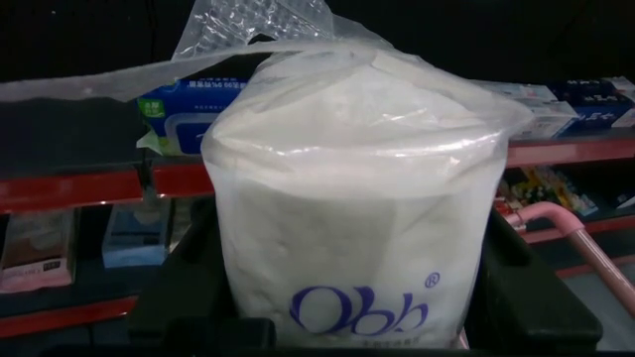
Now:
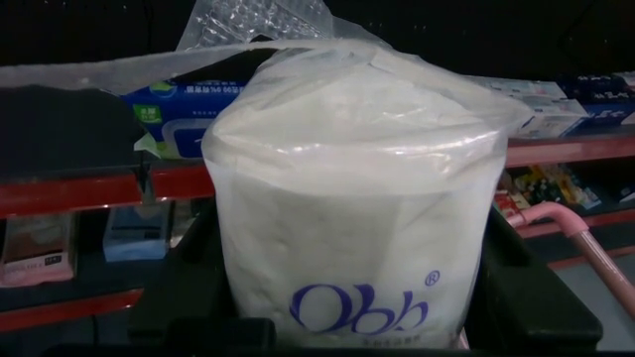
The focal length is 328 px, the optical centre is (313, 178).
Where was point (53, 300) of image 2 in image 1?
[50, 307]
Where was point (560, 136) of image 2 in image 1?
[552, 137]
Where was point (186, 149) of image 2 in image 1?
[187, 145]
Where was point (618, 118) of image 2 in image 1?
[608, 120]
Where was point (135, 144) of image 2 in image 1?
[137, 141]
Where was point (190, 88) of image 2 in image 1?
[192, 83]
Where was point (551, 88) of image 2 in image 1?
[541, 91]
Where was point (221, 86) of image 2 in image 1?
[222, 82]
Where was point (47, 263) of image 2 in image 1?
[45, 268]
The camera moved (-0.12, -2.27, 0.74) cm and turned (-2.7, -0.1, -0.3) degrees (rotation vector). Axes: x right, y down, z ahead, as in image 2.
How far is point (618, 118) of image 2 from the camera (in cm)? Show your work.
Same point in image 1: (608, 120)
Lens distortion: small
Corrected for the turn = (608, 120) rotated by (2.7, 0.1, 0.3) degrees = (612, 105)
Disparity in y = 105 - 118 = -13 px
Pixels from centre = 105 - 178 = -73 px
Depth = (focal length · move down - pixels from centre · move ahead) / disparity = (328 · (-2.27) - (-73) · 0.74) / (-13) = (-744.56 - (-54.02)) / (-13) = -690.54 / (-13) = 53.1 cm
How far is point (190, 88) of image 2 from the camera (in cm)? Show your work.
Same point in image 1: (192, 83)
Lens distortion: small
Corrected for the turn = (192, 83) rotated by (2.7, 0.1, 0.3) degrees = (191, 65)
Disparity in y = 65 - 88 = -23 px
Pixels from centre = 65 - 178 = -113 px
Depth = (focal length · move down - pixels from centre · move ahead) / disparity = (328 · (-2.27) - (-113) · 0.74) / (-23) = (-744.56 - (-83.62)) / (-23) = -660.94 / (-23) = 28.7 cm
